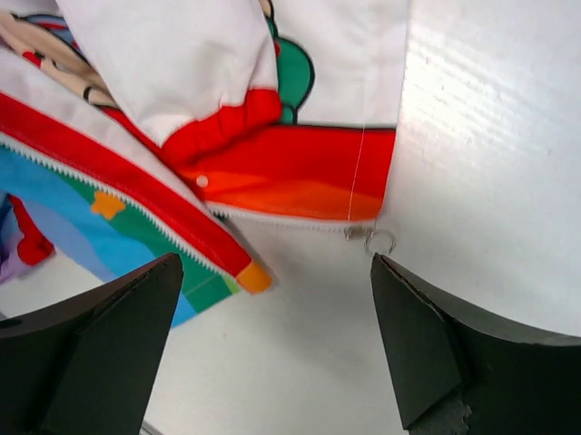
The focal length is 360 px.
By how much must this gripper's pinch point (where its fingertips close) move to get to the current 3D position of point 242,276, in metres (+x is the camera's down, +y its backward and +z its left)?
(0.022, -0.102, 0.028)

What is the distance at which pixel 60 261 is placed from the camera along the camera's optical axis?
1.060ft

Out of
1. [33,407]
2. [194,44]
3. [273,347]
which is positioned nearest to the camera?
[33,407]

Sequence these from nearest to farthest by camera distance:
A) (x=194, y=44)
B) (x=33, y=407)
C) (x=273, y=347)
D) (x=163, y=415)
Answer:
(x=33, y=407)
(x=194, y=44)
(x=273, y=347)
(x=163, y=415)

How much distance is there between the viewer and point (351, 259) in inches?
9.78

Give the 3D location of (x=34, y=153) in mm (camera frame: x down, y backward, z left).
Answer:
(-43, -216, 158)

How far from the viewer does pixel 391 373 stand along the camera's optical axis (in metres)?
0.123

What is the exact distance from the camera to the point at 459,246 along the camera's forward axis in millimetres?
228

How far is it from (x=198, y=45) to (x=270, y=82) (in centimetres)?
4.7

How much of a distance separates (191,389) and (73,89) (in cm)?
25.4

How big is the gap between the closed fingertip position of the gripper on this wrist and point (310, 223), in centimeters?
9.6

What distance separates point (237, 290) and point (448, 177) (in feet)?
0.560

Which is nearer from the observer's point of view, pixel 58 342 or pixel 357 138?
pixel 58 342

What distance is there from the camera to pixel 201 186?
24.8 centimetres

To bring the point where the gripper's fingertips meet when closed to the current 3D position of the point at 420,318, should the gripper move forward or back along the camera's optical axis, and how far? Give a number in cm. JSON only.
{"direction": "back", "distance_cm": 5.4}

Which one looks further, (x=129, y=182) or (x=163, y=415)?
(x=163, y=415)

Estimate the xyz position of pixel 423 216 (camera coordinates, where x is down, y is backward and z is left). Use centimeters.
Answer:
(-0.4, -23.0, -8.6)

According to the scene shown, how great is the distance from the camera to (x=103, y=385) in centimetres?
8.8

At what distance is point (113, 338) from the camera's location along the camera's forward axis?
0.093 metres

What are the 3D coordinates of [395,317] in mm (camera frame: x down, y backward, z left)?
(32, -118, -35)

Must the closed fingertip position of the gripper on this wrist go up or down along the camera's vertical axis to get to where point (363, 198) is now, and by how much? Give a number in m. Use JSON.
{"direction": "up", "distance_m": 0.032}

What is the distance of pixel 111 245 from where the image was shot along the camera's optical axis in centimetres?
26.8

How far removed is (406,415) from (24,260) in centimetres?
34.3

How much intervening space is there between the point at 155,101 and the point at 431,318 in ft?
0.676

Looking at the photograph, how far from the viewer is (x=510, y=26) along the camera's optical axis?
0.197 metres

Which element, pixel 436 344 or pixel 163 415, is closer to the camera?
pixel 436 344

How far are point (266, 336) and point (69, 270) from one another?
194 mm
